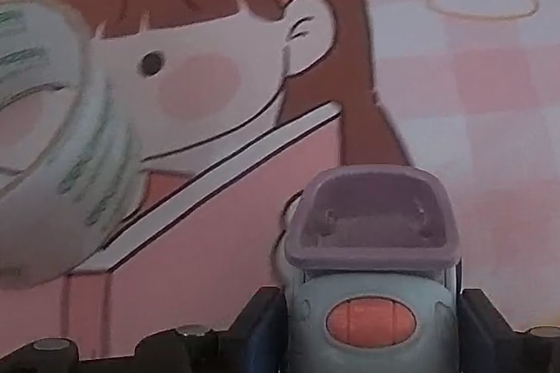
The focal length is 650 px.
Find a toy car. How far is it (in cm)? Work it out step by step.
Location: (371, 319)
Endpoints: (288, 304), (456, 303)
Size in pixels = sqrt((456 - 288)^2 + (304 - 303)^2) = 168 px
Physical size: about 3.3 cm
Depth = focal length * physical size / size in pixels = 650 * 3.3 / 168 = 12.8 cm
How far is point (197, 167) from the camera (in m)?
0.199
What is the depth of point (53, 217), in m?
0.162
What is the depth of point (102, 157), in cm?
17.2
